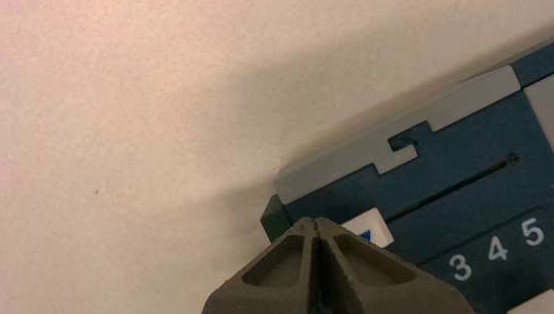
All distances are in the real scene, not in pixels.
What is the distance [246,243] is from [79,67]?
139 mm

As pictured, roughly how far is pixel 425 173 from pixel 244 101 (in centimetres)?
12.1

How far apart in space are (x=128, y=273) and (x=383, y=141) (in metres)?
0.173

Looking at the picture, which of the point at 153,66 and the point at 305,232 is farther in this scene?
the point at 153,66

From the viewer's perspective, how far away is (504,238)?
0.527ft

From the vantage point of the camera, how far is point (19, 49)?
0.254 m

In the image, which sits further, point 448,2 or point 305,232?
point 448,2

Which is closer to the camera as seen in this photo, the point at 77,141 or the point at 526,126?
the point at 526,126

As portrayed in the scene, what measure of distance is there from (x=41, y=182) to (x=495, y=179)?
0.779ft

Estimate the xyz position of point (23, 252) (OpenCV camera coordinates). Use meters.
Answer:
(-0.148, 0.056, 0.257)

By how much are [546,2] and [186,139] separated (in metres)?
0.218

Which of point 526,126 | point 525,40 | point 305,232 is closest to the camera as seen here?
point 305,232

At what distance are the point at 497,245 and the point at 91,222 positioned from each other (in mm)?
212

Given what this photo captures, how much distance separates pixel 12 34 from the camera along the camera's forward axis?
254 millimetres

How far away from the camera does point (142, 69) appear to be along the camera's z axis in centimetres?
25.2

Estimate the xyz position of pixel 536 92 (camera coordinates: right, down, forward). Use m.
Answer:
(0.096, -0.024, 0.159)

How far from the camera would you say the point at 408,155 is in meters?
0.161

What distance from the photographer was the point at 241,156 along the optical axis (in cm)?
25.1

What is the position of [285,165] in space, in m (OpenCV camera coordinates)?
(0.005, 0.005, 0.250)

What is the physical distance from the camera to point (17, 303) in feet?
0.848

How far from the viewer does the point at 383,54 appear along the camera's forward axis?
0.247 metres

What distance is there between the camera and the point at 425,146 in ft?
0.529

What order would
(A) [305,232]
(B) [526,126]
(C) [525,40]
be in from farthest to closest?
(C) [525,40], (B) [526,126], (A) [305,232]
